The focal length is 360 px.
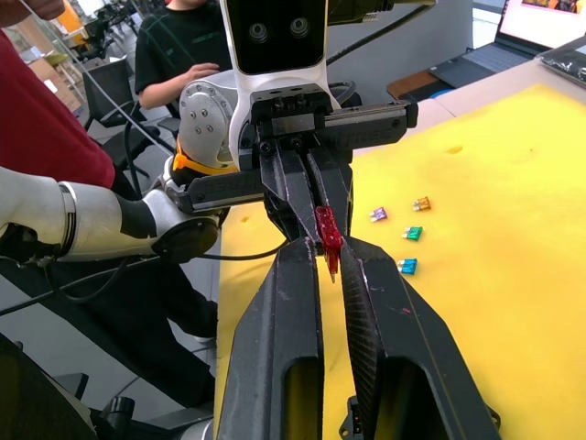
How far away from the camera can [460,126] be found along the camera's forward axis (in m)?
0.512

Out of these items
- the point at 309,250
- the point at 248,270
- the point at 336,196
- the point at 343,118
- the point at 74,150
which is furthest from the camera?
the point at 74,150

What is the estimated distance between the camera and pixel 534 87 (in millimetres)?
516

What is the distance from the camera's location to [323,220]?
0.350 feet

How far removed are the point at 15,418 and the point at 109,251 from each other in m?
0.140

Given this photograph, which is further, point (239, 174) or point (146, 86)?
point (146, 86)

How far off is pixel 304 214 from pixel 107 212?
0.839 ft

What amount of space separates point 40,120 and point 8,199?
0.532m

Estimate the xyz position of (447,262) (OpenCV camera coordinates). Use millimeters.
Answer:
(153, 43, 348)

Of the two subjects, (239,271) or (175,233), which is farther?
(239,271)

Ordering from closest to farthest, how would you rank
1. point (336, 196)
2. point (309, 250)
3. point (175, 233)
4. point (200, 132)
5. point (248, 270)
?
point (309, 250), point (336, 196), point (200, 132), point (175, 233), point (248, 270)

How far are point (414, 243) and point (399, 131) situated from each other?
9.37 inches

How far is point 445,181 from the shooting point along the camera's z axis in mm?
435

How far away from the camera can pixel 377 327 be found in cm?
6.3

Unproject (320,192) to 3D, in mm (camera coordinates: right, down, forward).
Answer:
(10, -9, 125)

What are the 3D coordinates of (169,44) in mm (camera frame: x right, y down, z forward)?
(-344, -491, 989)

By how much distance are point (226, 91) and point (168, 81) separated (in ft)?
2.916

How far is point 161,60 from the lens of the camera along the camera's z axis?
1.003m

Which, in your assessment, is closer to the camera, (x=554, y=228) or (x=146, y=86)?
(x=554, y=228)

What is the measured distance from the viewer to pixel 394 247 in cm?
38.8

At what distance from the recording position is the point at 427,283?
1.114ft

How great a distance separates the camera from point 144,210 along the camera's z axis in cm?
33.4

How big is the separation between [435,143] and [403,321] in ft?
1.608
